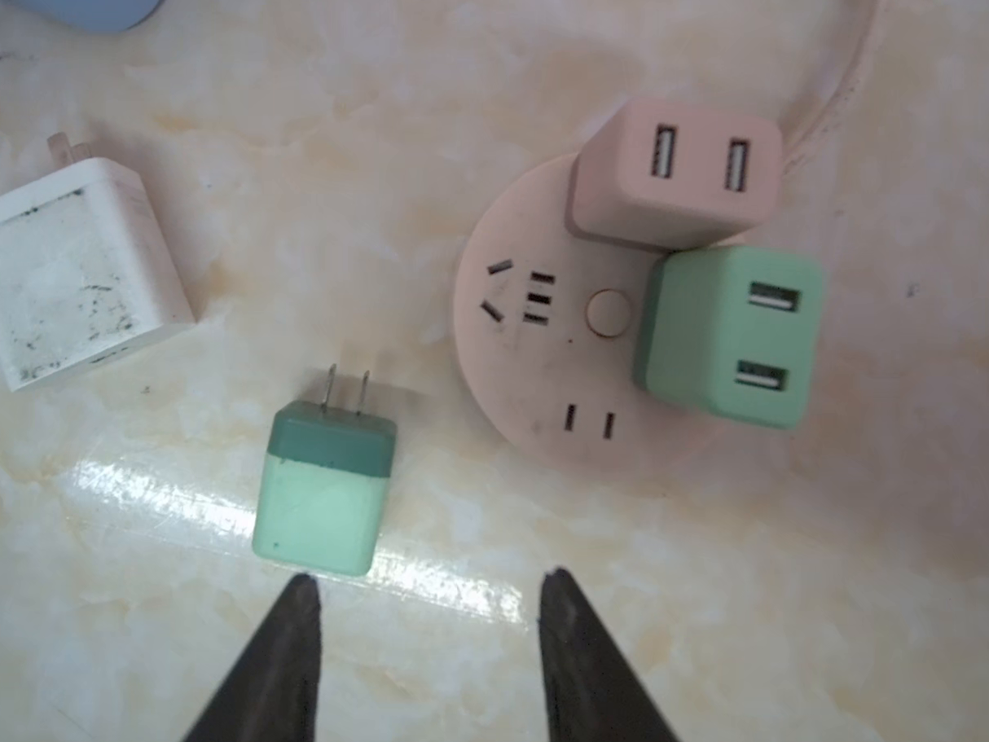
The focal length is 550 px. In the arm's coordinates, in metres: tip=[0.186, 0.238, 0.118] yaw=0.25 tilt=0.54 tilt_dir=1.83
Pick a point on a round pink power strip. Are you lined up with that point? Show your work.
Round pink power strip: pixel (547, 293)
Going straight down, the gripper lands at: (430, 466)
Error right in the picture ~ 0.038 m
Error up in the picture ~ 0.057 m
Picture right, in the arm's axes = (cos(yaw), sin(yaw)) = (cos(0.25), sin(0.25)) = (0.969, 0.247)
Picture up, in the arm's axes = (-sin(yaw), cos(yaw)) = (-0.247, 0.969)
Move = error right * picture right + error up * picture up = 0.038 * (0.969, 0.247) + 0.057 * (-0.247, 0.969) = (0.023, 0.065) m
Target = tip + move = (0.186, 0.238) + (0.023, 0.065) = (0.209, 0.303) m
Length of the move = sqrt(0.023**2 + 0.065**2) = 0.069 m
Lined up (within 0.02 m)? 0.069 >= 0.02, so no
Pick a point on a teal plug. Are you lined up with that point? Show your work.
Teal plug: pixel (330, 449)
Going straight down, the gripper lands at: (430, 466)
Error right in the picture ~ -0.032 m
Error up in the picture ~ 0.010 m
Picture right, in the arm's axes = (cos(yaw), sin(yaw)) = (cos(0.25), sin(0.25)) = (0.969, 0.247)
Picture up, in the arm's axes = (-sin(yaw), cos(yaw)) = (-0.247, 0.969)
Move = error right * picture right + error up * picture up = -0.032 * (0.969, 0.247) + 0.010 * (-0.247, 0.969) = (-0.033, 0.002) m
Target = tip + move = (0.186, 0.238) + (-0.033, 0.002) = (0.153, 0.240) m
Length of the move = sqrt((-0.033)**2 + 0.002**2) = 0.033 m
Lined up (within 0.02 m)? 0.033 >= 0.02, so no
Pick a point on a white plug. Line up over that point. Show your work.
White plug: pixel (81, 296)
Going straight down, the gripper lands at: (430, 466)
Error right in the picture ~ -0.111 m
Error up in the picture ~ 0.055 m
Picture right, in the arm's axes = (cos(yaw), sin(yaw)) = (cos(0.25), sin(0.25)) = (0.969, 0.247)
Picture up, in the arm's axes = (-sin(yaw), cos(yaw)) = (-0.247, 0.969)
Move = error right * picture right + error up * picture up = -0.111 * (0.969, 0.247) + 0.055 * (-0.247, 0.969) = (-0.121, 0.026) m
Target = tip + move = (0.186, 0.238) + (-0.121, 0.026) = (0.065, 0.264) m
Length of the move = sqrt((-0.121)**2 + 0.026**2) = 0.124 m
Already lined up (within 0.02 m)? 0.124 >= 0.02, so no
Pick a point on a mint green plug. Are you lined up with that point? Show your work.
Mint green plug: pixel (732, 313)
Going straight down, the gripper lands at: (430, 466)
Error right in the picture ~ 0.073 m
Error up in the picture ~ 0.049 m
Picture right, in the arm's axes = (cos(yaw), sin(yaw)) = (cos(0.25), sin(0.25)) = (0.969, 0.247)
Picture up, in the arm's axes = (-sin(yaw), cos(yaw)) = (-0.247, 0.969)
Move = error right * picture right + error up * picture up = 0.073 * (0.969, 0.247) + 0.049 * (-0.247, 0.969) = (0.059, 0.066) m
Target = tip + move = (0.186, 0.238) + (0.059, 0.066) = (0.245, 0.304) m
Length of the move = sqrt(0.059**2 + 0.066**2) = 0.089 m
Lined up (within 0.02 m)? 0.089 >= 0.02, so no
